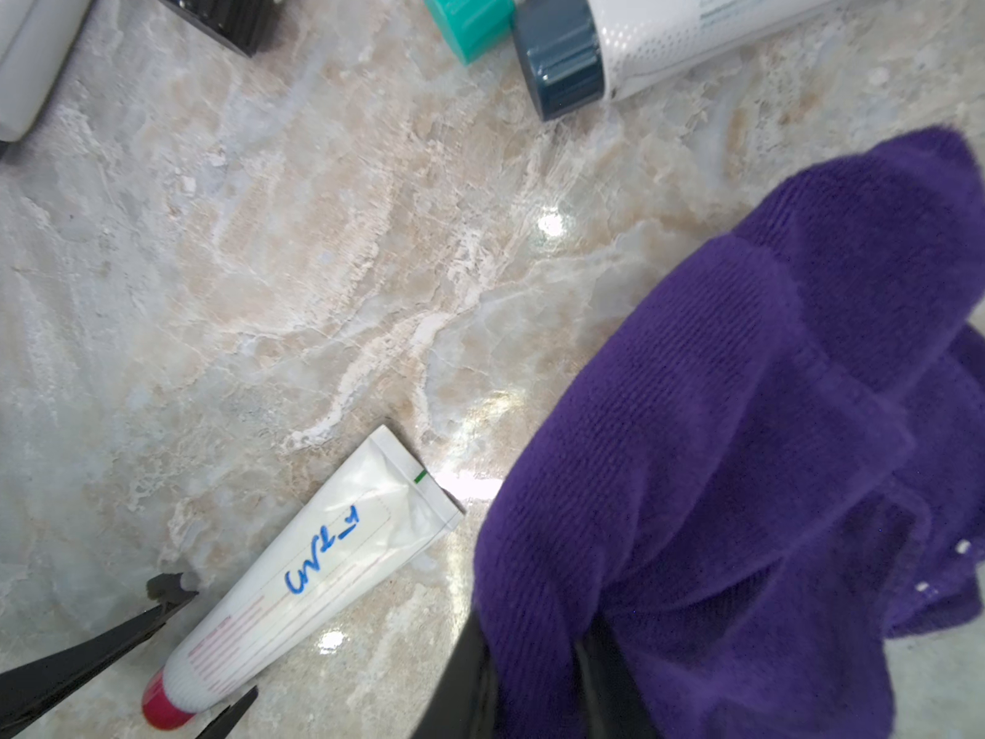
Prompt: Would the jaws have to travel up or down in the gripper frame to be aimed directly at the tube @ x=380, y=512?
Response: down

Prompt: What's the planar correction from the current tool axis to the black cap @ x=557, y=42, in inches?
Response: right 0.1 inches, up 4.4 inches

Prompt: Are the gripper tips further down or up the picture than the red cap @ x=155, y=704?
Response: up

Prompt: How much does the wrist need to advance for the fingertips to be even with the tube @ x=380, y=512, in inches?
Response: 2.8 inches

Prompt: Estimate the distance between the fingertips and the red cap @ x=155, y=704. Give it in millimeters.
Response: 227 millimeters

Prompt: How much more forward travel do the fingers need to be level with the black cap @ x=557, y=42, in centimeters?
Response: 7.2 centimeters

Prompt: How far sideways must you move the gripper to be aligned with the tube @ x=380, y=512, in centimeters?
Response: left 7.3 centimeters

